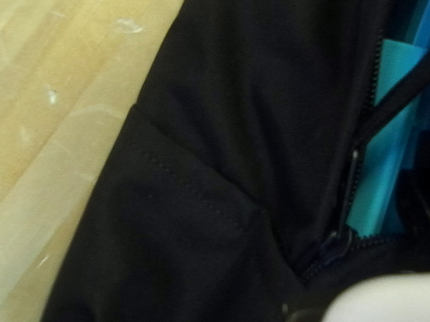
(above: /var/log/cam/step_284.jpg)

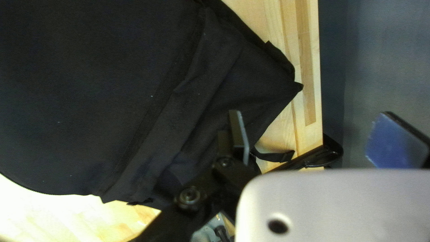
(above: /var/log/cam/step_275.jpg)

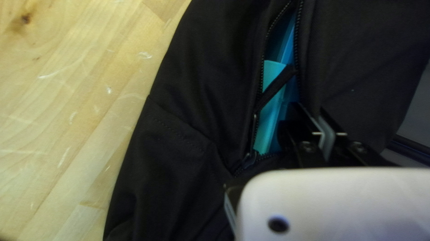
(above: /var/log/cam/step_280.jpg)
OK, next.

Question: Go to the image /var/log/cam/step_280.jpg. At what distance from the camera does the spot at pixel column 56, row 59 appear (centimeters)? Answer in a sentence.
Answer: The camera depth at the spot at pixel column 56, row 59 is 17.4 cm.

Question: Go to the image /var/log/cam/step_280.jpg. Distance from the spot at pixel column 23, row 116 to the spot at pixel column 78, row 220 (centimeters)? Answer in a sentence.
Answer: distance from the spot at pixel column 78, row 220 to the spot at pixel column 23, row 116 is roughly 11.6 cm

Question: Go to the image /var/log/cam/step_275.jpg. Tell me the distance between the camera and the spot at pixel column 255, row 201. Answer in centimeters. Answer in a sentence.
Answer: Seen from the camera, the spot at pixel column 255, row 201 lies at a depth of 8.0 cm.

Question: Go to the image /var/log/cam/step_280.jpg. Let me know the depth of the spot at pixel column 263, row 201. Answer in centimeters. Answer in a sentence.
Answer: Seen from the camera, the spot at pixel column 263, row 201 lies at a depth of 7.9 cm.

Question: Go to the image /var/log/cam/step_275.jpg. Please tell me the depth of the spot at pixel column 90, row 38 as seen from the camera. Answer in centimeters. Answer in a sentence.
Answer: The camera is separated from the spot at pixel column 90, row 38 by 23.0 cm.

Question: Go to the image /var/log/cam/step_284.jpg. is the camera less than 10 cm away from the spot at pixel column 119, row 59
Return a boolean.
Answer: false

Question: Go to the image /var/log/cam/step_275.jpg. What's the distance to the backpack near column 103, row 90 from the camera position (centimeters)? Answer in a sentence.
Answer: The distance from the camera to the backpack near column 103, row 90 comes out to 25.3 cm.

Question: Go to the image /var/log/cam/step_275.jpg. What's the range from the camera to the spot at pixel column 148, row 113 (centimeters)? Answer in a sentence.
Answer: The distance from the camera to the spot at pixel column 148, row 113 is 27.7 cm.

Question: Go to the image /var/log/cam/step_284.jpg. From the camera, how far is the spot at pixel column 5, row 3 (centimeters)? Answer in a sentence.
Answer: The depth of the spot at pixel column 5, row 3 is 19.3 cm.

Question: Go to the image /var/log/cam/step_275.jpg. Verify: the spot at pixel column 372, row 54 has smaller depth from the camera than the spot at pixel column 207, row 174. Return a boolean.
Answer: false

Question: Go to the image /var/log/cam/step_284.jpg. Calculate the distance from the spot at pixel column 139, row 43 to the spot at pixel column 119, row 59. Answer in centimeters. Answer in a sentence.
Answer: Measured in 3D, the distance from the spot at pixel column 139, row 43 to the spot at pixel column 119, row 59 is 1.1 cm.

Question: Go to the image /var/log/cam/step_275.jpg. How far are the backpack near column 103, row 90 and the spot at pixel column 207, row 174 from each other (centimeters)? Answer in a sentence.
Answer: The vector from the backpack near column 103, row 90 to the spot at pixel column 207, row 174 has a length of 18.8 cm.

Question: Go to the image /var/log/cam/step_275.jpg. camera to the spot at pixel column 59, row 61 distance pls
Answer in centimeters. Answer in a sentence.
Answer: Relative to the camera, the spot at pixel column 59, row 61 sits at a depth of 23.0 cm.

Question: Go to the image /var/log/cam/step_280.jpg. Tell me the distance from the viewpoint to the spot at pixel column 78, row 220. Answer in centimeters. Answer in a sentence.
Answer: The spot at pixel column 78, row 220 has a depth from the camera of 23.0 cm.

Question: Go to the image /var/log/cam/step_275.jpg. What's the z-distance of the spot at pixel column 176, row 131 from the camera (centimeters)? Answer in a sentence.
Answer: The spot at pixel column 176, row 131 is at a depth of 29.7 cm.

